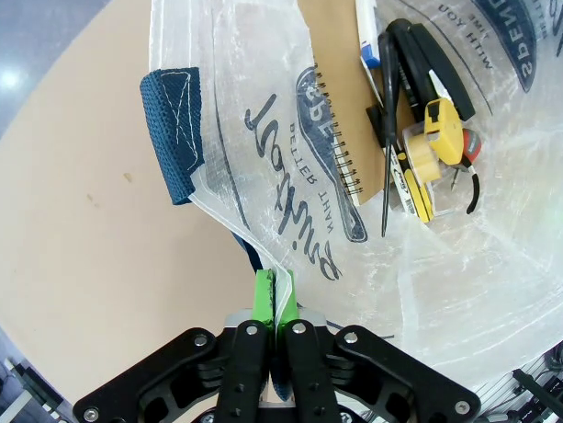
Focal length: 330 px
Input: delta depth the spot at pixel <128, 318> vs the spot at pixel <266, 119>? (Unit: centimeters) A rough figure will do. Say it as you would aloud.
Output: Twenty centimetres.
